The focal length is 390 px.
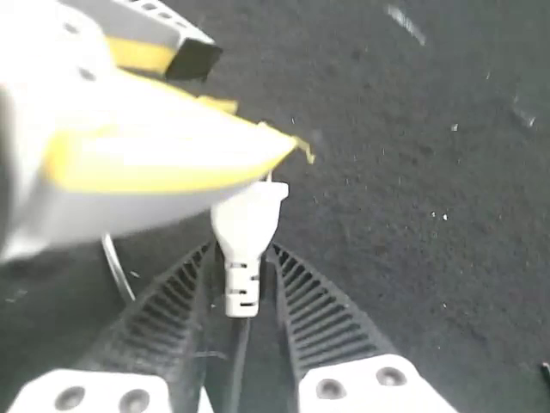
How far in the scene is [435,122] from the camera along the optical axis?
22.7cm

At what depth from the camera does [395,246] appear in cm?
19.0

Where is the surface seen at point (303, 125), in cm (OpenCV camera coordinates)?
(1.8, -4.0, 20.6)

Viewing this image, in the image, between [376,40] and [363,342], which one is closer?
[363,342]

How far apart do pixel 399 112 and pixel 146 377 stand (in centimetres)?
19.8

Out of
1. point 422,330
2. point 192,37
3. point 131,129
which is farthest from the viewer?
point 422,330

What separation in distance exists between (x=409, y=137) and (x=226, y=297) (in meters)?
0.149

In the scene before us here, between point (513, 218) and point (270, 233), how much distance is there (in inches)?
6.33

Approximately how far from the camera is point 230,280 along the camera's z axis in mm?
119

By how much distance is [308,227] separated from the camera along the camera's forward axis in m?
0.185

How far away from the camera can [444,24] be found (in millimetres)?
263

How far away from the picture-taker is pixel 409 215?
0.199 meters

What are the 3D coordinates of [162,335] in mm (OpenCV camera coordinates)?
(-24, 30, 87)

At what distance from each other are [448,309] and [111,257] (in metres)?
0.152

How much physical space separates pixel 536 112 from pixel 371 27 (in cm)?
11.8

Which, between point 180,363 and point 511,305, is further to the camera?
point 511,305

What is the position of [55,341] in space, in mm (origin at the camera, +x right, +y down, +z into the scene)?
(-80, 52, 146)

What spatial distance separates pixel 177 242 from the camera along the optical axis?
0.555 ft

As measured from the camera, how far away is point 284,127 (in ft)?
0.665

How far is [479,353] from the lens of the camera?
0.583 feet

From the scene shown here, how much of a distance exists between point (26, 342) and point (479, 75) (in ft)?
0.920

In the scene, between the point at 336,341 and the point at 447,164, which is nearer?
the point at 336,341

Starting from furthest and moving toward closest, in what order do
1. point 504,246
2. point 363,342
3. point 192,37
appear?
point 504,246 → point 192,37 → point 363,342
